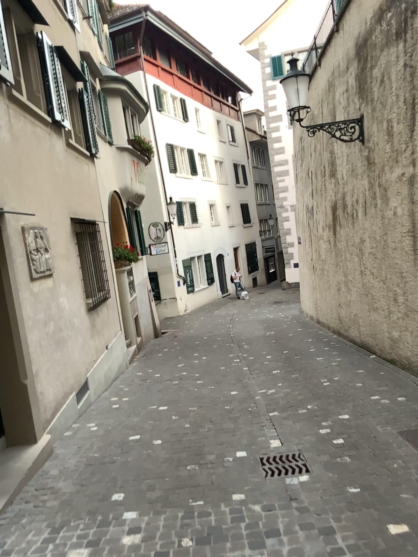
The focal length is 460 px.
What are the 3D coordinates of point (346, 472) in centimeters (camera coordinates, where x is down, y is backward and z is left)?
(147, -347, -102)

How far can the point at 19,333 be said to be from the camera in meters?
4.55

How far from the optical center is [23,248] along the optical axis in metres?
4.86

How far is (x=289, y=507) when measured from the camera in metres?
3.08

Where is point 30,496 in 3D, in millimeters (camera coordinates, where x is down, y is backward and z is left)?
(1769, -3736, 1447)

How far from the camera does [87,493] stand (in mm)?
3666

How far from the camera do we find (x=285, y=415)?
16.2 feet

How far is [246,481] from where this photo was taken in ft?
11.7

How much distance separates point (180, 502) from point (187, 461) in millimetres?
748

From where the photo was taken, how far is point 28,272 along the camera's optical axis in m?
4.93

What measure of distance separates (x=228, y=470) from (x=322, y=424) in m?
1.20

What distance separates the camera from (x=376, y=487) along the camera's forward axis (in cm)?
317

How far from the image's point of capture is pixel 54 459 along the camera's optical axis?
14.8ft

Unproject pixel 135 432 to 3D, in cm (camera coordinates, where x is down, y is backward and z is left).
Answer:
(168, -497, 80)
